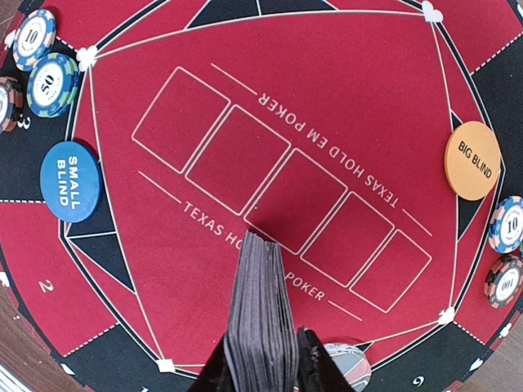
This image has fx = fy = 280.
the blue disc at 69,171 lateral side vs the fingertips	Left
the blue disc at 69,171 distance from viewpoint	13.3 centimeters
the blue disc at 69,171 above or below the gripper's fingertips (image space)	Above
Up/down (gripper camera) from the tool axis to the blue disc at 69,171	Up
